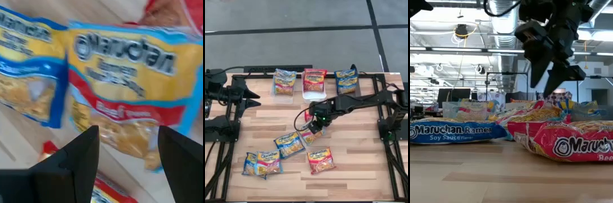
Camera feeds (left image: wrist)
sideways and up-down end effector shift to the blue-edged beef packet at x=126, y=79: 0.0 centimeters to the left; 2.5 centimeters up
